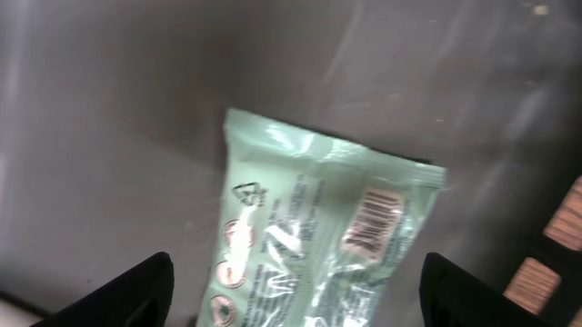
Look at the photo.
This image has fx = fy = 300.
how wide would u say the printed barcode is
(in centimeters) Probably around 1.8 cm.
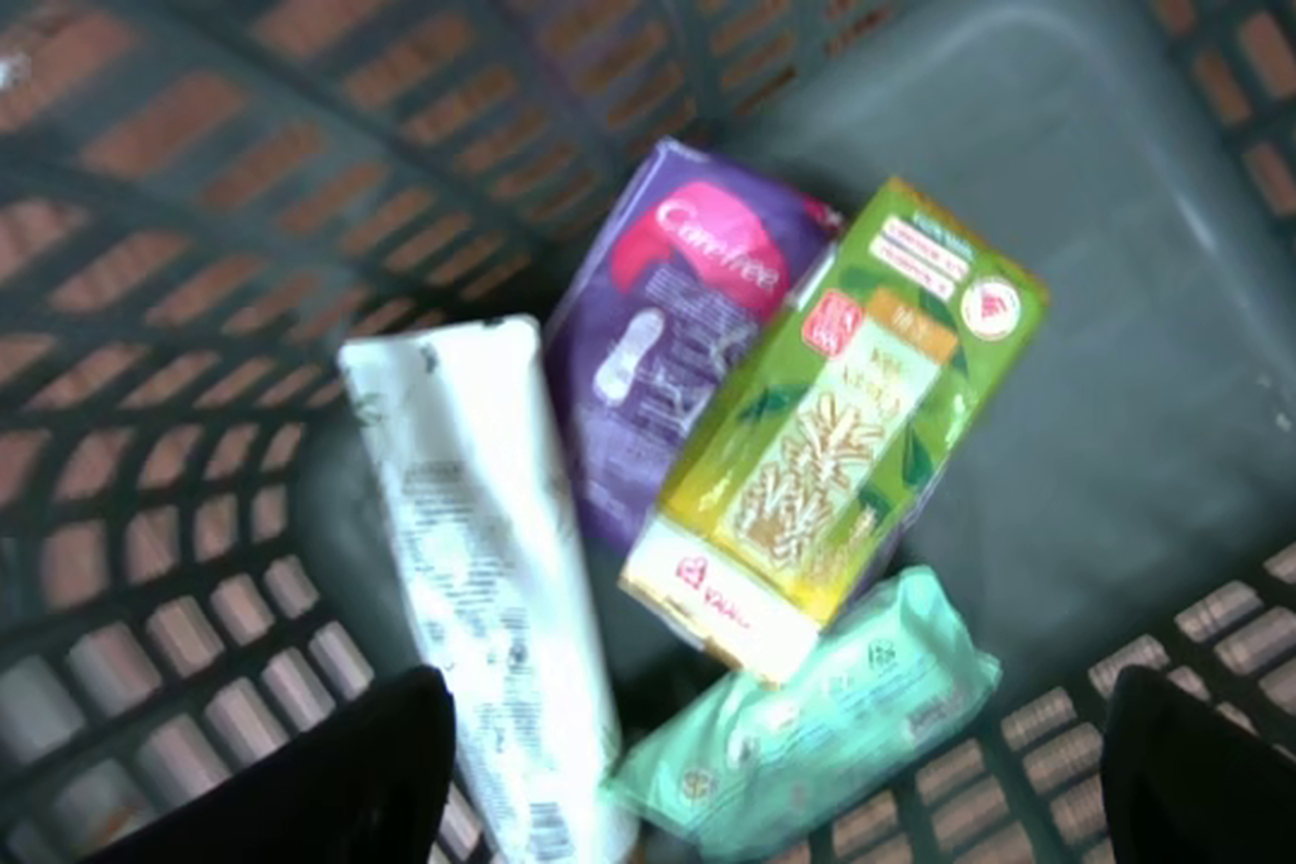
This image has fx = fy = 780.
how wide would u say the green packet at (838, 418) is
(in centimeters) Probably around 6.0 cm.
